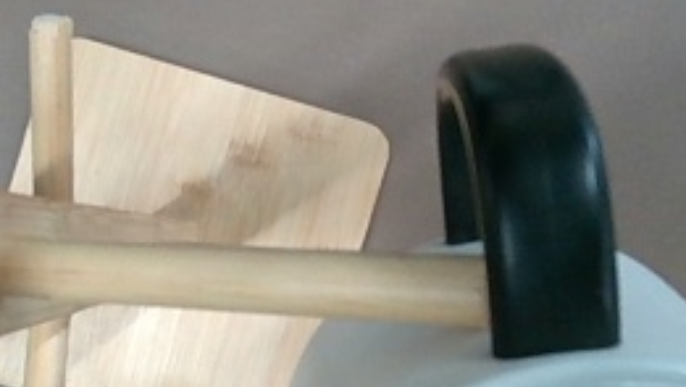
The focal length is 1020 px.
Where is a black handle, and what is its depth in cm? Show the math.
Location: (529, 204)
Endpoints: (511, 45), (542, 354)
Apparent size = √((542 − 511)² + (354 − 45)²) = 311 px
Real size ≈ 4.0 cm
Depth = focal length × real size / apparent size = 1020 × 4.0 / 311 = 13.1 cm
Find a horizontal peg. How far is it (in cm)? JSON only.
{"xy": [240, 283], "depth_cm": 14.7}
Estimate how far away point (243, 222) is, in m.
0.462
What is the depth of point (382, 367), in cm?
14.3
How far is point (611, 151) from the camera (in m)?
0.475
